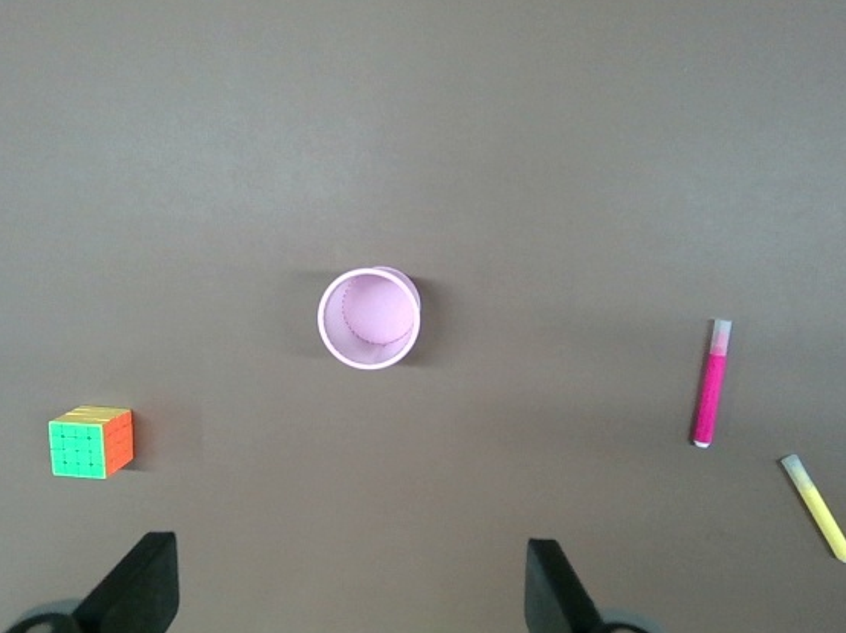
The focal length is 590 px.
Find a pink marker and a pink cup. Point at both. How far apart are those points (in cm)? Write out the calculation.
Pink marker: at (715, 368), depth ≈ 58.9 cm
Pink cup: at (370, 313), depth ≈ 61.4 cm
Offset across the image ≈ 35.1 cm
Depth offset = 61.4 − 58.9 = 2.5 cm
Total distance = √(offset across the image² + depth offset²) = √(35.1² + 2.5²) = 35.2 cm
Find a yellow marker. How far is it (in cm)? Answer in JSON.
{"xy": [793, 465], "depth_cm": 60.5}
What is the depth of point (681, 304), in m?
0.59
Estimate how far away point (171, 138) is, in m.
0.60
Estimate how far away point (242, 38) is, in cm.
58.0
